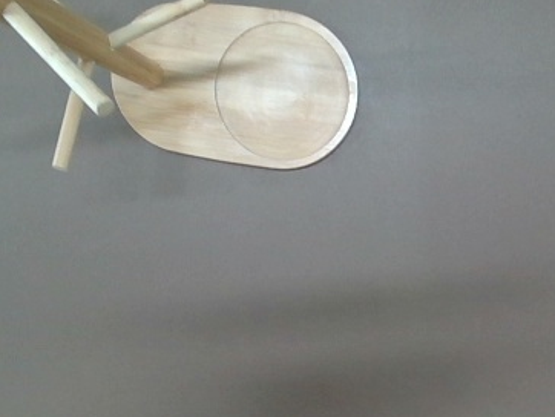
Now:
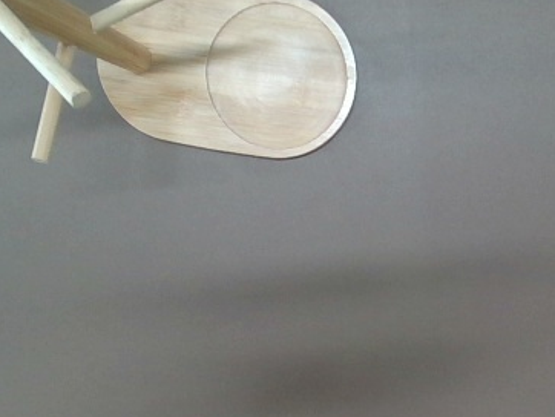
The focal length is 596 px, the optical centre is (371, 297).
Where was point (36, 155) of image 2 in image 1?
[56, 163]
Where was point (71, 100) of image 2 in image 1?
[96, 109]
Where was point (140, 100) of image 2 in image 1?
[151, 113]
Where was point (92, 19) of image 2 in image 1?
[110, 37]
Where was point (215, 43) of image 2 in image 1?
[223, 60]
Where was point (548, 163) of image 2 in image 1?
[541, 173]
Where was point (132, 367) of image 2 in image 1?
[140, 370]
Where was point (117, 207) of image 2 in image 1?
[128, 216]
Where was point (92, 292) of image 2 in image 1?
[103, 297]
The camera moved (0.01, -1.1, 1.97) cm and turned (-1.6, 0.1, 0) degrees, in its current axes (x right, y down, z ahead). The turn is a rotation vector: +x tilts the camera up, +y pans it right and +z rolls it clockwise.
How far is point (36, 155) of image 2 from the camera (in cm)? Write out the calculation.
Match in image 1: (56, 163)
Lens distortion: small
Without the rotation = (56, 163) rotated by (1.6, -0.1, 0) degrees = (53, 145)
Shift in x = 53 - 36 = 17 px
Pixels from centre = 53 - 371 = -318 px
Depth = (focal length · move right - pixels from centre · move ahead) / shift = (596 · 0.01 - (-318) · 1.97) / 17 = (5.96 - (-626.46)) / 17 = 632.42 / 17 = 37.2 cm
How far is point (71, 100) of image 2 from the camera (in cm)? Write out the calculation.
Match in image 1: (96, 109)
Lens distortion: small
Without the rotation = (96, 109) rotated by (1.6, -0.1, 0) degrees = (92, 90)
Shift in x = 92 - 71 = 21 px
Pixels from centre = 92 - 371 = -279 px
Depth = (focal length · move right - pixels from centre · move ahead) / shift = (596 · 0.01 - (-279) · 1.97) / 21 = (5.96 - (-549.63)) / 21 = 555.59 / 21 = 26.5 cm
